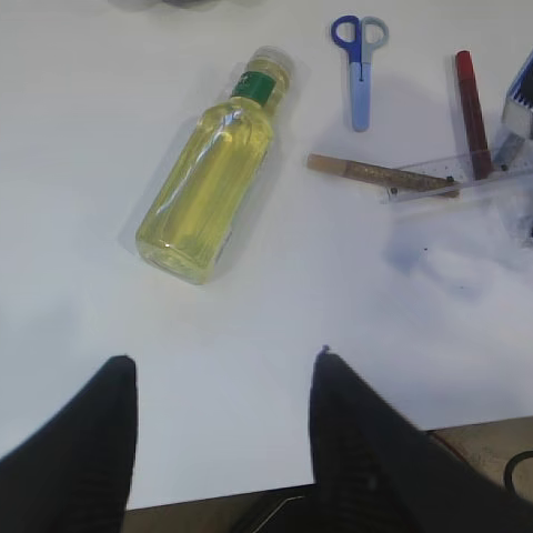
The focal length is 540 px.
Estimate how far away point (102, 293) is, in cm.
42.9
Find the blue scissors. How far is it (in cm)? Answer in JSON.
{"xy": [359, 49], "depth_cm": 50.8}
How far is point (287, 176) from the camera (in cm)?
46.9
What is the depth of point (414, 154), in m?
0.48
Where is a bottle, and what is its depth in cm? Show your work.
Position in the image: (185, 228)
Edges: (188, 142), (253, 177)
Apparent size = sqrt((253 - 188)^2 + (177 - 142)^2) = 74 px
Actual size: about 5.7 cm
Depth = focal length * actual size / apparent size = 540 * 5.7 / 74 = 41.6 cm
